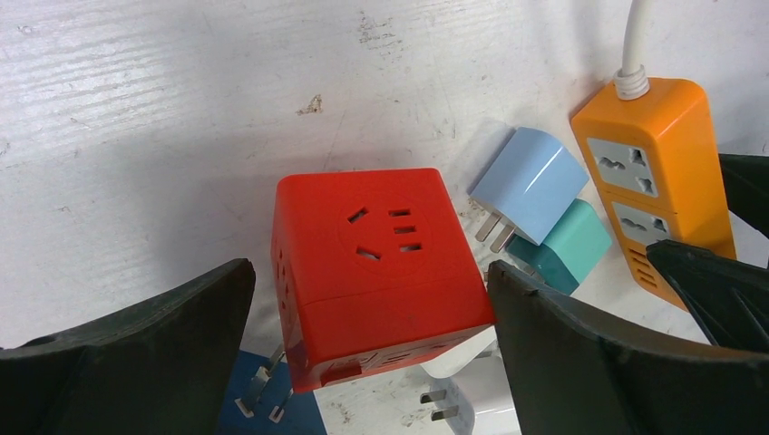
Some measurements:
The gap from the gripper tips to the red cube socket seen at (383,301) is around 4 cm.
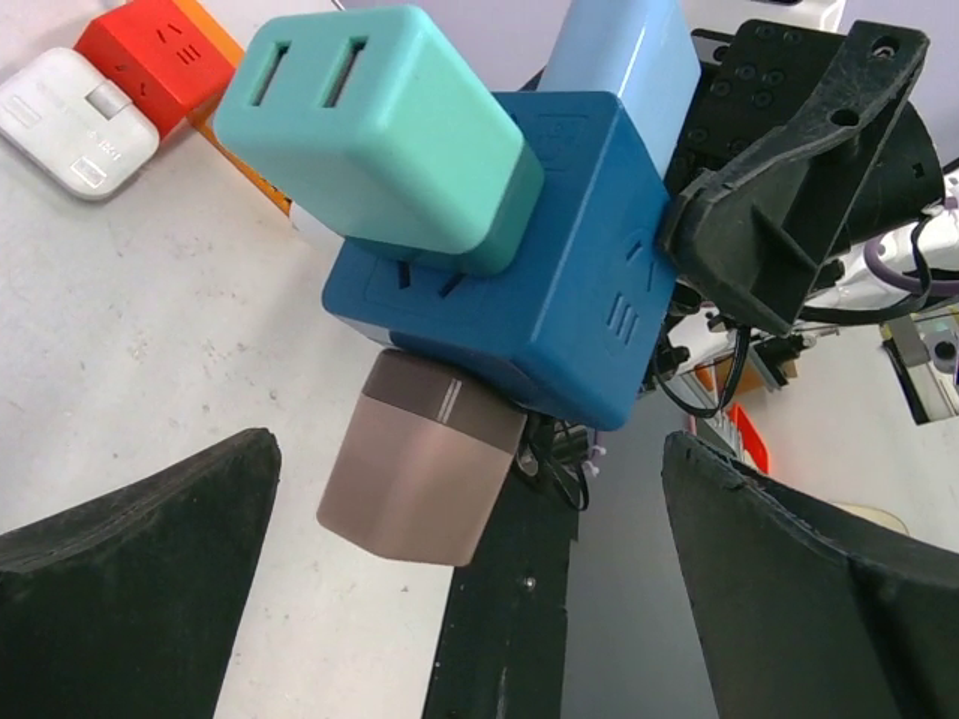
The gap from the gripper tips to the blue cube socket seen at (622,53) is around 10 cm.
